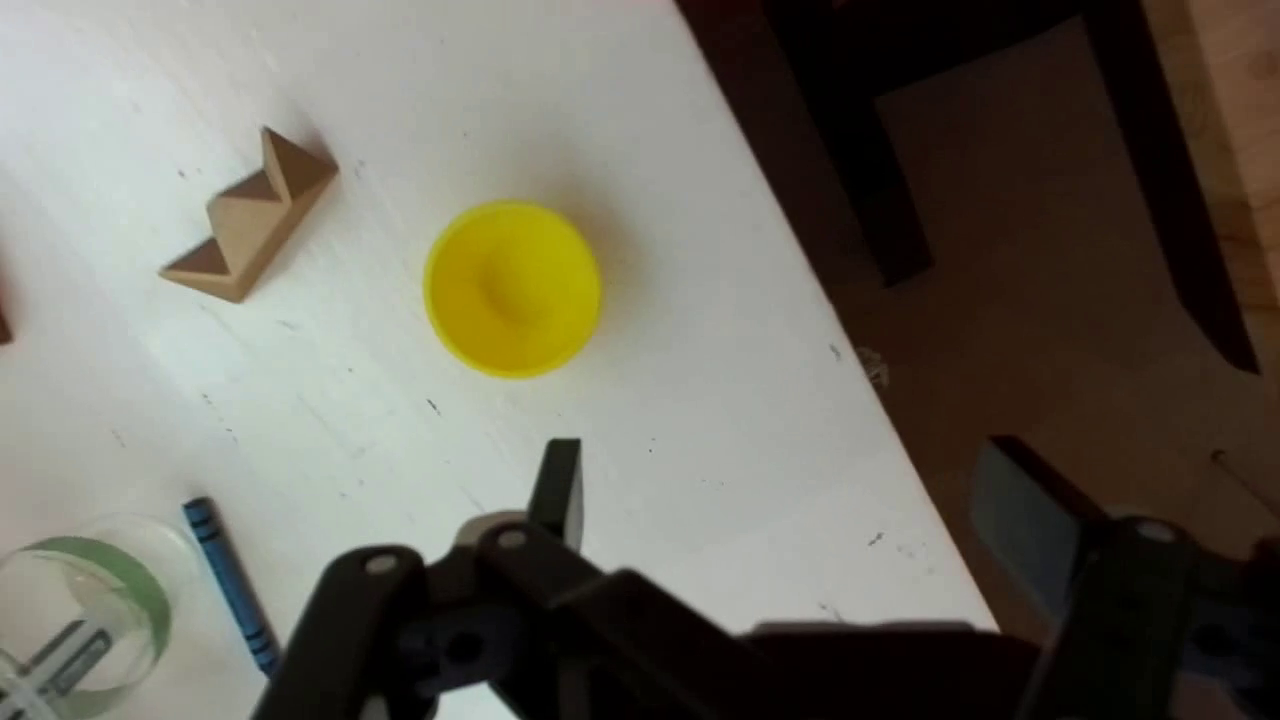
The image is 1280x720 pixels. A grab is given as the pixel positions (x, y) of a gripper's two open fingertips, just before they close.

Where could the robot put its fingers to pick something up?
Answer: [[199, 179], [307, 264]]

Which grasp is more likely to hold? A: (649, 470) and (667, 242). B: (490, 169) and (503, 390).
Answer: B

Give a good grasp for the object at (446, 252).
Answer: [[435, 201], [603, 361]]

